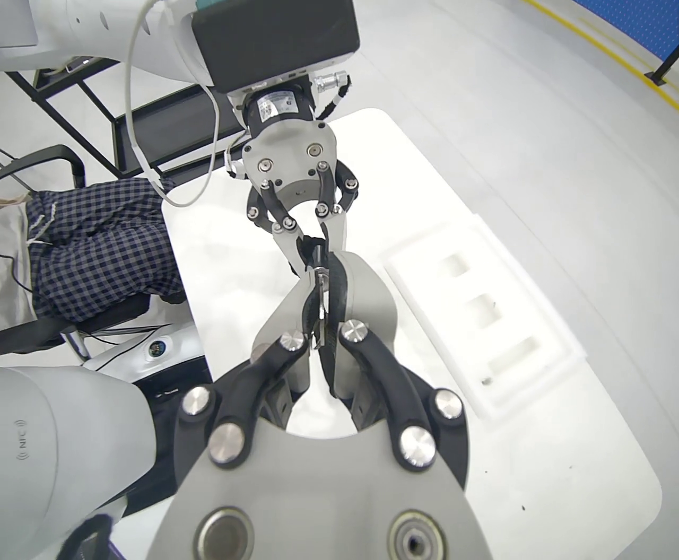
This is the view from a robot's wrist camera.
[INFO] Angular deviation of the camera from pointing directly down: 17°
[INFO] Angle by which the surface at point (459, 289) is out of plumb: 89°
